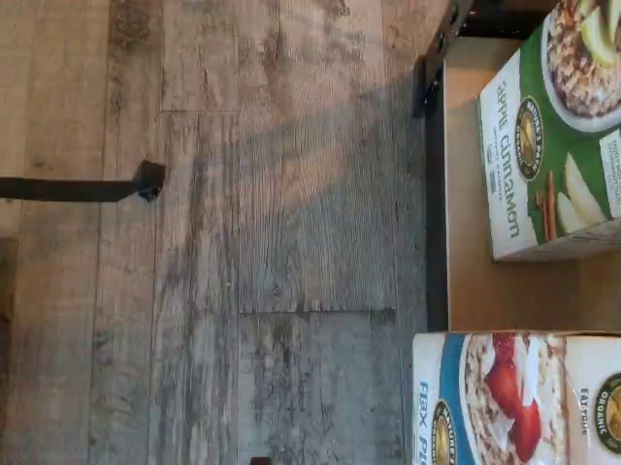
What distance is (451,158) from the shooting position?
0.436 meters

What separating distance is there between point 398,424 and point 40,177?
1.198 ft

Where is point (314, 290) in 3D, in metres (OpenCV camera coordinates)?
(-0.003, 0.040, 0.492)

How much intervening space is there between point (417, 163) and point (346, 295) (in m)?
0.137

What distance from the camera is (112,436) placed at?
0.470 meters

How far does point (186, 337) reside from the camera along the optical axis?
0.482 meters

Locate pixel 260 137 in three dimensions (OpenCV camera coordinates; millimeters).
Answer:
(-52, -94, 519)

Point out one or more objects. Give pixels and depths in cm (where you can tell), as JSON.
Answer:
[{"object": "green carton", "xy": [554, 127]}, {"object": "beige deck", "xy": [476, 281], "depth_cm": 41.3}]

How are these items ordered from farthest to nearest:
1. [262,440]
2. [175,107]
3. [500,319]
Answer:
[175,107] → [262,440] → [500,319]

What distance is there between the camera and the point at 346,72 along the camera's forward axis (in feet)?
1.775

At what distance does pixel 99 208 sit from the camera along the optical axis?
499 mm

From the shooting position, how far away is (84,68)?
52.3 cm

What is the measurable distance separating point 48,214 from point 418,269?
0.318 metres

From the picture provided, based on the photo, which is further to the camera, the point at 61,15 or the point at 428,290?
the point at 61,15

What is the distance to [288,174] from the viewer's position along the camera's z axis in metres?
0.513

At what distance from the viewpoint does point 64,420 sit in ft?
1.546

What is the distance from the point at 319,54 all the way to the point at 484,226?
0.236 metres

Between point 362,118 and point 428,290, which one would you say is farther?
point 362,118
